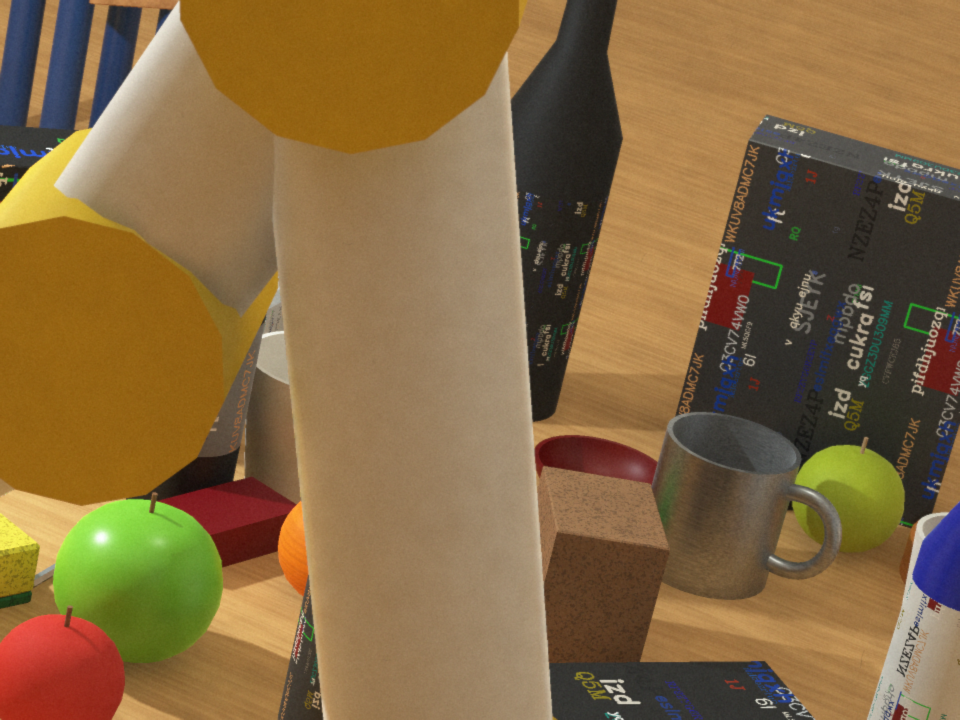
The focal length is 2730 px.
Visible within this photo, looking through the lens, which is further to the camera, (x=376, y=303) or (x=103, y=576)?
(x=103, y=576)

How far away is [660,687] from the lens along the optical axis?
1382mm

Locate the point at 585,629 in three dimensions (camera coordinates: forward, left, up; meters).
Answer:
(1.421, -0.055, -0.140)

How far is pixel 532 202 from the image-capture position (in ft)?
5.446

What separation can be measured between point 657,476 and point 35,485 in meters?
0.687

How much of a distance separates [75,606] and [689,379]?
0.520 meters

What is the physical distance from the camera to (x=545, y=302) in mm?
1685

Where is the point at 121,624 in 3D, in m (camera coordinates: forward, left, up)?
(1.303, 0.171, -0.126)

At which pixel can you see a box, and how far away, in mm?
(598, 565), 1406 mm

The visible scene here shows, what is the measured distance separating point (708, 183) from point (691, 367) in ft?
1.901

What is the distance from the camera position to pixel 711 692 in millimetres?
1389

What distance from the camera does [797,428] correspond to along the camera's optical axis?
5.556ft

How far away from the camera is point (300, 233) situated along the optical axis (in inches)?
33.54

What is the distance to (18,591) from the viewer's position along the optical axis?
136.5 centimetres

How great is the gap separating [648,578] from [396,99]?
645mm

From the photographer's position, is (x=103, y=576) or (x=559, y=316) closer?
(x=103, y=576)

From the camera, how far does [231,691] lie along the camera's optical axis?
52.67 inches

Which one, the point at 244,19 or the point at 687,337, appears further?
the point at 687,337
